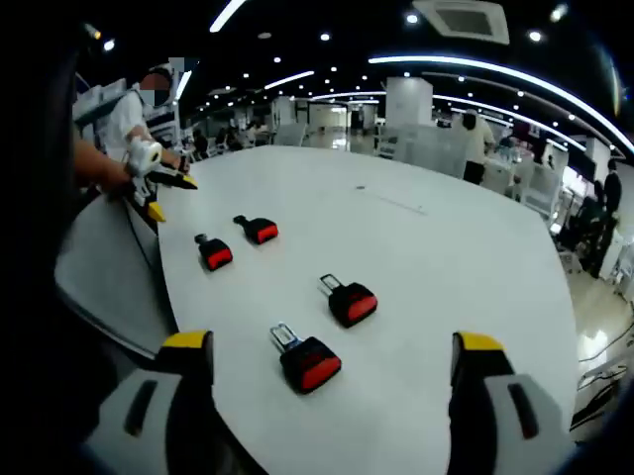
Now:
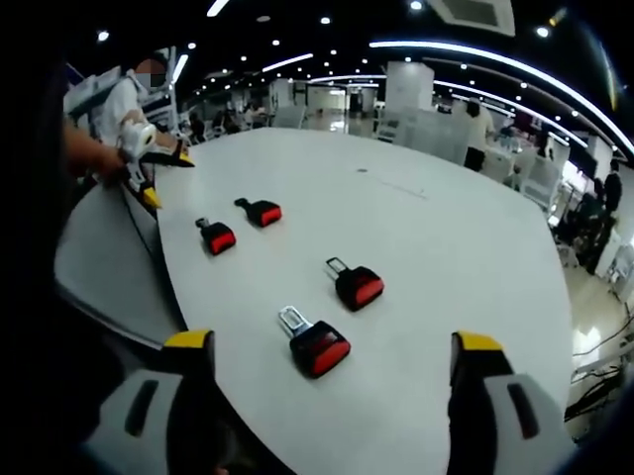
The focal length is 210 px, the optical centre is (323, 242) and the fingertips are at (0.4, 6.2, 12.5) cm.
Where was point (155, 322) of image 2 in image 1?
[151, 333]
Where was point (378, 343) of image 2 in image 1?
[372, 358]
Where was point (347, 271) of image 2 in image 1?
[340, 288]
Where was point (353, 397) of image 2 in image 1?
[345, 412]
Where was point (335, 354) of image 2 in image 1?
[325, 370]
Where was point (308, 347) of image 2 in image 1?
[298, 363]
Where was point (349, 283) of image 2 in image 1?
[342, 299]
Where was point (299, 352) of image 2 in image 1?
[290, 368]
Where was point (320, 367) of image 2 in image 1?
[310, 383]
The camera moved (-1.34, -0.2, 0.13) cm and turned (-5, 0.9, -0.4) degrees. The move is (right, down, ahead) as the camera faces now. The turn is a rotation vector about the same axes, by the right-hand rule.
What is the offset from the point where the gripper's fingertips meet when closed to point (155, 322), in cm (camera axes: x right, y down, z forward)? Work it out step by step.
Same point in image 1: (151, 333)
Lens distortion: too large to triangulate
Depth by eye ≈ 18.2 cm
Right of the camera ≈ -20.7 cm
Down from the camera ≈ 9.8 cm
Offset = (right, down, depth) − fingertips = (-20.7, 9.8, 18.2) − (0.4, 6.2, 12.5) = (-21.1, 3.6, 5.7) cm
Between the fingers? no
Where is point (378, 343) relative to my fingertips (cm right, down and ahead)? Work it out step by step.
Same point in image 1: (372, 358)
Lens distortion: too large to triangulate
Depth by eye ≈ 21.4 cm
Right of the camera ≈ 6.3 cm
Down from the camera ≈ 11.6 cm
Offset = (right, down, depth) − fingertips = (6.3, 11.6, 21.4) − (0.4, 6.2, 12.5) = (5.9, 5.4, 8.9) cm
Between the fingers? no
